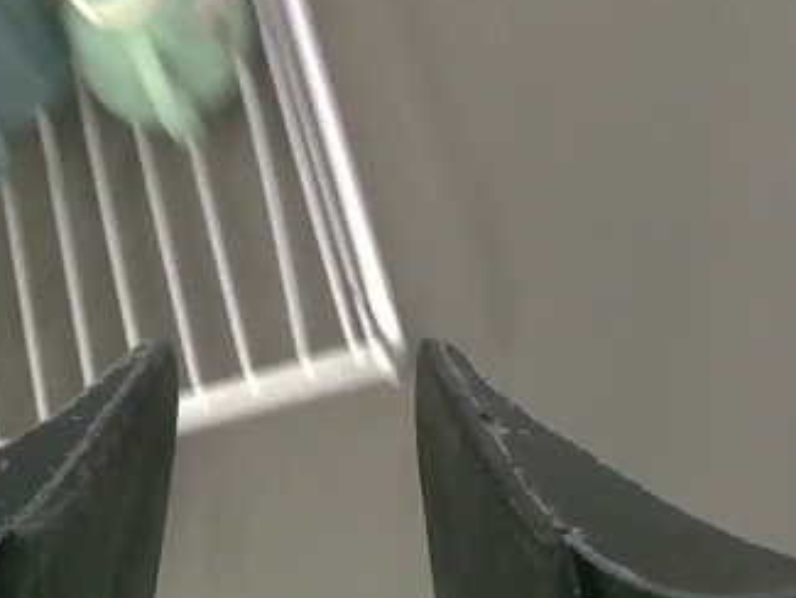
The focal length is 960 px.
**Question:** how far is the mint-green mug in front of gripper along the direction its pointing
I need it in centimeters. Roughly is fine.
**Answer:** Approx. 26 cm.

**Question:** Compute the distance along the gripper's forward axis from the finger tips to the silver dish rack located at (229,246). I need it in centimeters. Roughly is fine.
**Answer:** Approx. 22 cm.

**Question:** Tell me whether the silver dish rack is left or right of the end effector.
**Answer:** Left.

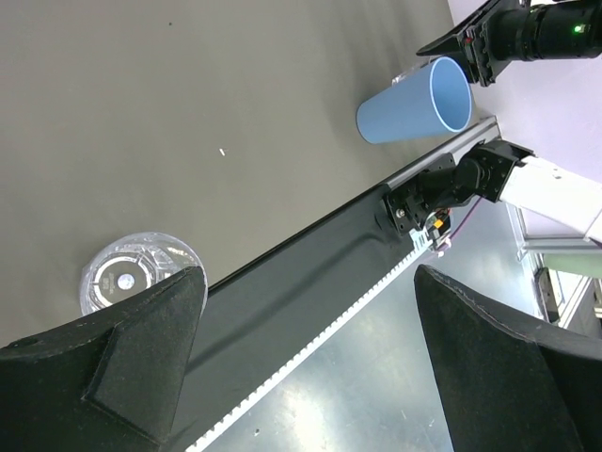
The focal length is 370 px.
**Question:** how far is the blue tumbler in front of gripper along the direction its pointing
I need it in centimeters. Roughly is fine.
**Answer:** Approx. 29 cm.

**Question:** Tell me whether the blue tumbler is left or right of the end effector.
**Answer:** Right.

